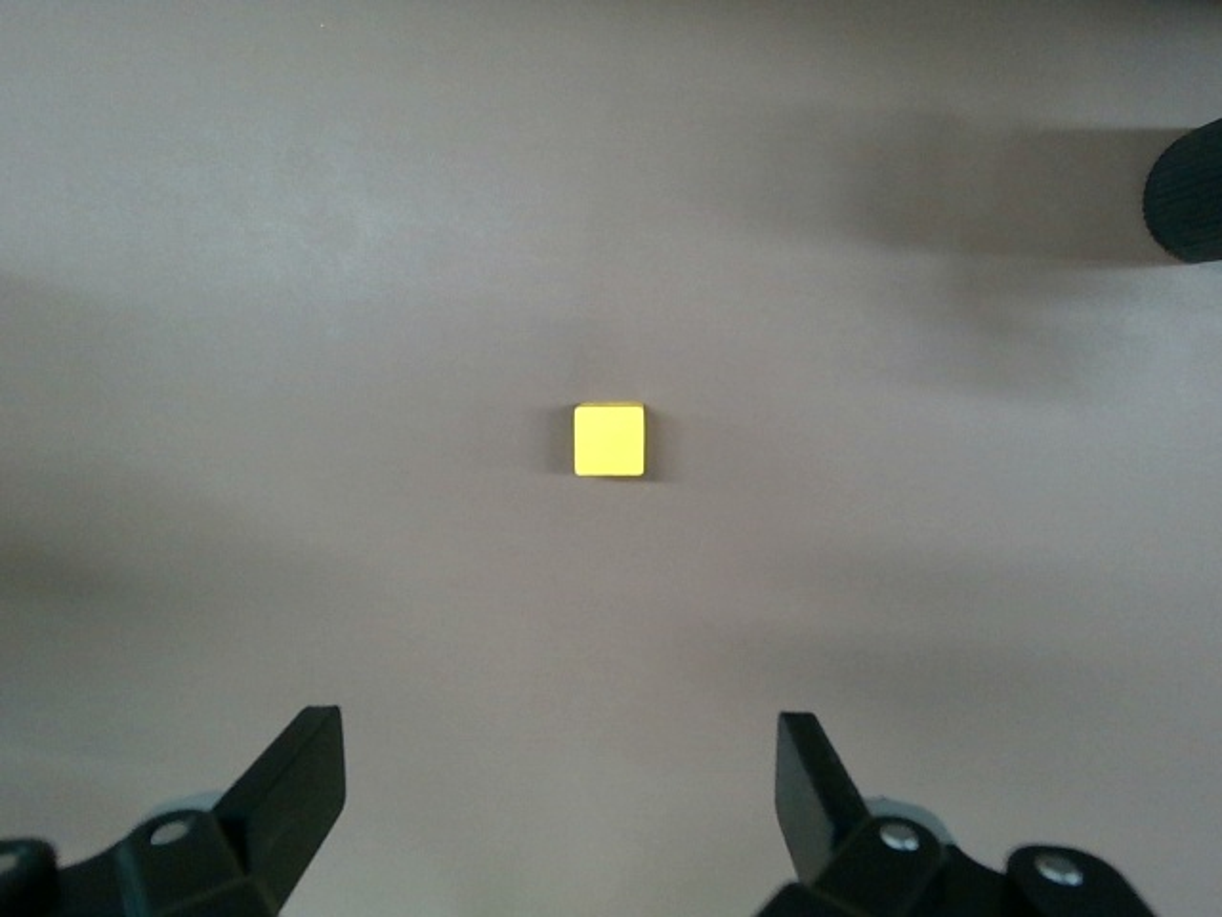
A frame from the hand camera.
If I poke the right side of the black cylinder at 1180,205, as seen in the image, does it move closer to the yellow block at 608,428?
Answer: Yes.
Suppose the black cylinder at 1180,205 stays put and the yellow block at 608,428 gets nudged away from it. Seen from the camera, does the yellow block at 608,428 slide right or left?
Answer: Left.
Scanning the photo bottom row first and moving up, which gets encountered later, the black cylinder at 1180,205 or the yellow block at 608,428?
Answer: The black cylinder.
